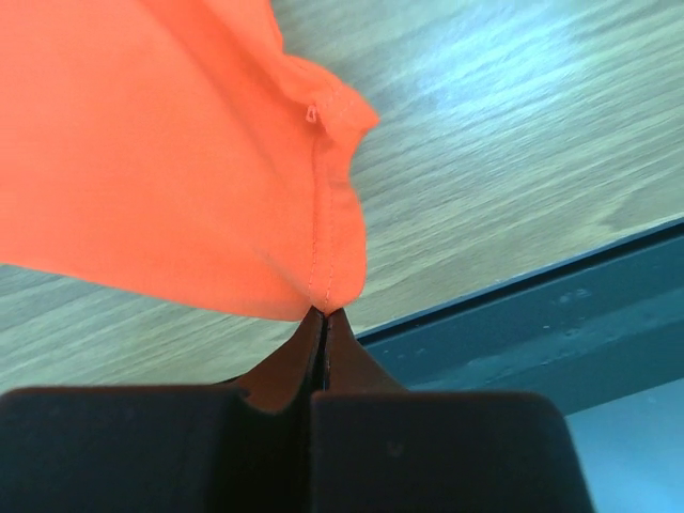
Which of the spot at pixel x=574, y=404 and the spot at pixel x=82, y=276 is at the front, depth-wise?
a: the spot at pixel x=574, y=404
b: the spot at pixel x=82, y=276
b: the spot at pixel x=82, y=276
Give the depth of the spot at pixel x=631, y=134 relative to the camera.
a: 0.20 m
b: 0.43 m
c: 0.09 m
a: 0.20 m
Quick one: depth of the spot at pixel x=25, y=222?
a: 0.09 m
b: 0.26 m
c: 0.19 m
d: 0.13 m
c: 0.19 m
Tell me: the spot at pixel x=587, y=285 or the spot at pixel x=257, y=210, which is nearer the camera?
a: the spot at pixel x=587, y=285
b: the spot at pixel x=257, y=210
b: the spot at pixel x=257, y=210
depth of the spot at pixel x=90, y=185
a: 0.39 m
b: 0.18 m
b: 0.18 m
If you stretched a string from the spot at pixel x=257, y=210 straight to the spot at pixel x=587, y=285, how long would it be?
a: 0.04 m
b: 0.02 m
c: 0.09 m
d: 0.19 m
d: 0.19 m
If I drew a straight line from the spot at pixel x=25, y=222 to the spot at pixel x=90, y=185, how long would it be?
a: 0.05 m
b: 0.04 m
b: 0.04 m
